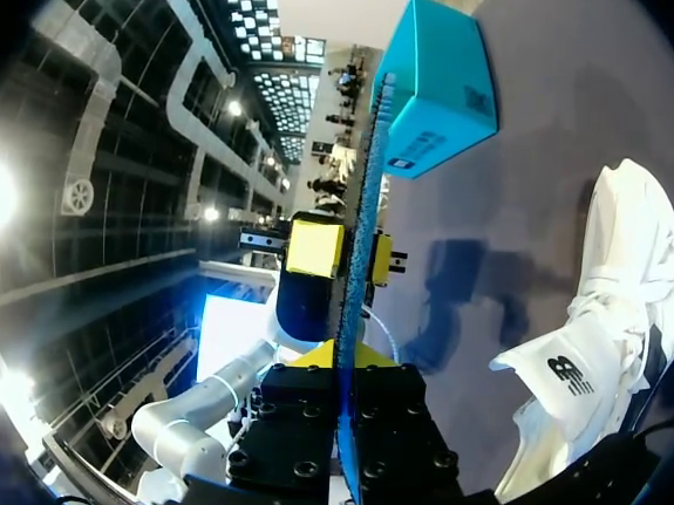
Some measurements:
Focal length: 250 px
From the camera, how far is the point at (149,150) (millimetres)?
3962 mm, roughly.
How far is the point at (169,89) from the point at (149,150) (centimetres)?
That's roughly 153.0 cm.
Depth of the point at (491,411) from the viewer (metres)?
0.220 m.
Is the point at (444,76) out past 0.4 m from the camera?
no
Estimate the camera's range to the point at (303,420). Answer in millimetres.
It's 65 mm away.
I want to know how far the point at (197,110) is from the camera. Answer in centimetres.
It's roughly 499.8 cm from the lens.
